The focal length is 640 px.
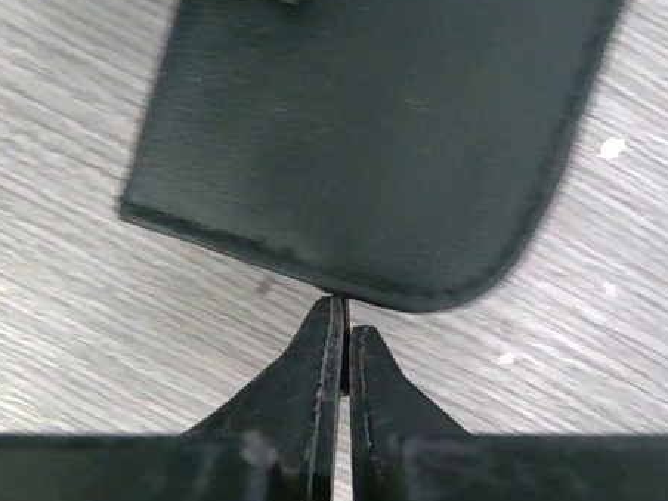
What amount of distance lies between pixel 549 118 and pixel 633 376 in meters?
0.078

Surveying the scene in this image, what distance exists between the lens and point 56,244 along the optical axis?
0.558 ft

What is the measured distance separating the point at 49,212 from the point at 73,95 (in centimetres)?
3.1

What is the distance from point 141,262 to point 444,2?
10.0 cm

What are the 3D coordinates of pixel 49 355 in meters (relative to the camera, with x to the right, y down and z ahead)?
(-0.077, 0.028, 0.174)

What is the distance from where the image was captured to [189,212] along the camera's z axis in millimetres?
152

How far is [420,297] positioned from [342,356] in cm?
4.2

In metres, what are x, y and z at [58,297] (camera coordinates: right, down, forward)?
(-0.073, 0.013, 0.172)

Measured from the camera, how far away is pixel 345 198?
15.1cm

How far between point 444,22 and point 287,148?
4.6cm

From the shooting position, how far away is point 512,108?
0.486ft

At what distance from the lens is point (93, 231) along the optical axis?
6.67 inches

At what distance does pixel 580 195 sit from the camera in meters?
0.166

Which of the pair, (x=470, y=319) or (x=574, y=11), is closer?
(x=574, y=11)

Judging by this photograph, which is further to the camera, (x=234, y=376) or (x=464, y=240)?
(x=234, y=376)

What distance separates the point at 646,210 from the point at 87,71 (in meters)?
0.149

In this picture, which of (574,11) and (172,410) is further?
(172,410)

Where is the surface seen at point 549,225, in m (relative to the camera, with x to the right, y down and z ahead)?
(0.057, -0.007, 0.167)

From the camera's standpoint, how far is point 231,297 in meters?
0.172

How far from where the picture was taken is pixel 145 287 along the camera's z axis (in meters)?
0.171

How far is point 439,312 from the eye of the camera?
0.162m
